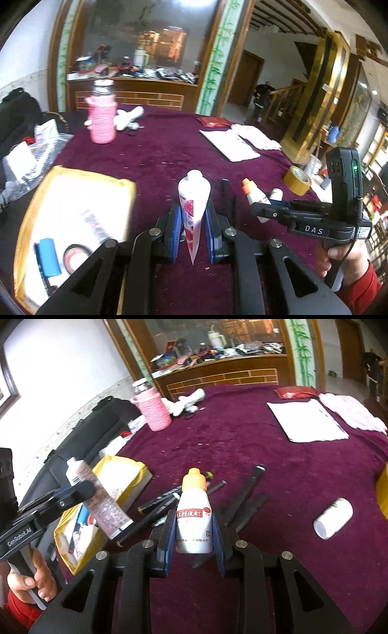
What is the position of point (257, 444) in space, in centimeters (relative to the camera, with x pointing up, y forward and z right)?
(6.9, 30.4, 13.5)

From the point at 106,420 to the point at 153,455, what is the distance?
3.710 feet

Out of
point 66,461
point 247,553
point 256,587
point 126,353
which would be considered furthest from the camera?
point 126,353

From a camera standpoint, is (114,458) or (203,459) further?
(114,458)

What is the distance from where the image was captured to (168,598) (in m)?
0.16

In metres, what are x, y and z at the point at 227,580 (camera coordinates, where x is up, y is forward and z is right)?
(-0.131, 0.159, 0.042)

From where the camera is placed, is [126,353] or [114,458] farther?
[126,353]

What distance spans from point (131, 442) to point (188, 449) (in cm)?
25.8

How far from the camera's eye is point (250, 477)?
242mm

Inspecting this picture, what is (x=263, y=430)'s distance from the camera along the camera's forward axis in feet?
1.08

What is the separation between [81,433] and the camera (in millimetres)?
1018

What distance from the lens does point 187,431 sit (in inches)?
16.87

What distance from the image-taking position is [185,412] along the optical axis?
522 millimetres

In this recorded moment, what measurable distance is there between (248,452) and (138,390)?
370mm

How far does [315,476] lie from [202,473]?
0.707ft

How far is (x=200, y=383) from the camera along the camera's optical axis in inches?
43.63

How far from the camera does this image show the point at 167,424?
1.601 ft

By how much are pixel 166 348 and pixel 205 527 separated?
139.1 cm

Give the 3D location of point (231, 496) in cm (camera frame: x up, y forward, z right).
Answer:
(-3.2, 24.3, 6.1)

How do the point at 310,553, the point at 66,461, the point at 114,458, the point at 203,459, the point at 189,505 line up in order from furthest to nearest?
1. the point at 66,461
2. the point at 114,458
3. the point at 203,459
4. the point at 310,553
5. the point at 189,505

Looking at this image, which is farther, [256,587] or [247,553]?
[247,553]

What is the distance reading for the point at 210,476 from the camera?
0.911ft

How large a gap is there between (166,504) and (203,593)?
152 millimetres
